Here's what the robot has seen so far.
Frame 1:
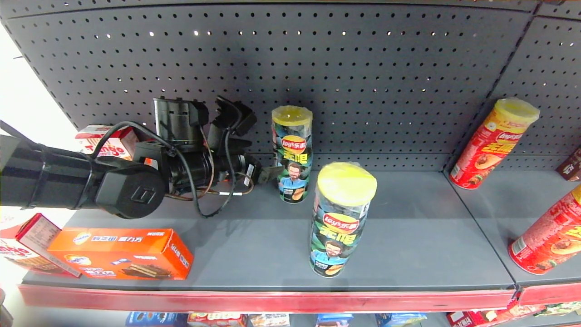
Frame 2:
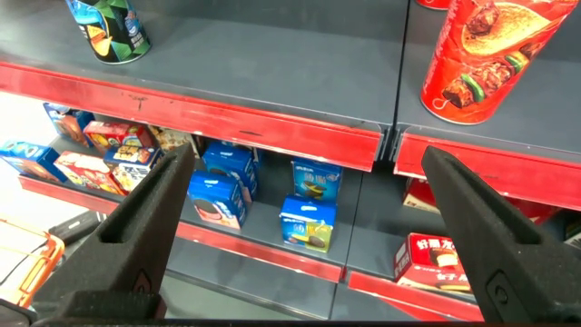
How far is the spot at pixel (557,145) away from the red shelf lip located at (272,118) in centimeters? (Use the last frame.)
24.9 centimetres
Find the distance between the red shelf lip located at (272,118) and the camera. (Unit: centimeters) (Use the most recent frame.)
28.8 centimetres
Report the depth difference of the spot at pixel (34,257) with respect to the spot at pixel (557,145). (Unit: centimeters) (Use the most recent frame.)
100.6 centimetres
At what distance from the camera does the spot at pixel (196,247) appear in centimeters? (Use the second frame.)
106.3 centimetres
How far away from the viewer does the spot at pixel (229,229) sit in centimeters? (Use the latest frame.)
65.0 centimetres
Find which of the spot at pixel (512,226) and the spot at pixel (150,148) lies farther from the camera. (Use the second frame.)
the spot at pixel (150,148)
